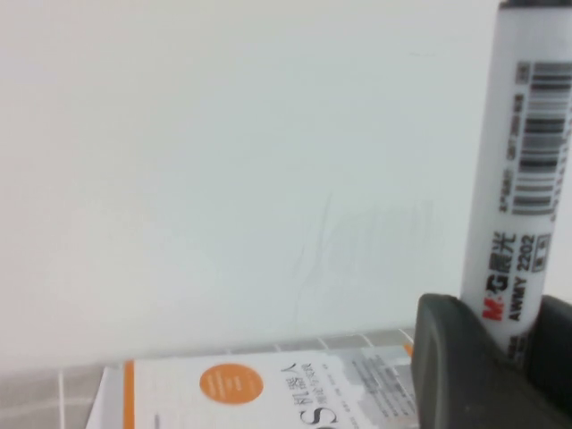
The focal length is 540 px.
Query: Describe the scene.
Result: A dark gripper at the lower right is by a slim white labelled cylinder. Behind it lies a white printed item with an orange circle, and a large plain pale surface fills most of the background.
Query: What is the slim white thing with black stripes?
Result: It looks like a marker or pen with a barcode label.
Query: Which is the closer of the two, the spot at pixel (399, 37) or the spot at pixel (505, 57)?
Result: the spot at pixel (505, 57)
Query: Range to the pen near (519, 179)? Round it.
Result: 9 cm
Query: what's the real distance the spot at pixel (233, 340) to the pen near (519, 179)
Round it.
Result: 46 cm
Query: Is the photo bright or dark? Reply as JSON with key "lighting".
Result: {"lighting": "bright"}
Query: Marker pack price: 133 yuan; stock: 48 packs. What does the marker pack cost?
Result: 133 yuan
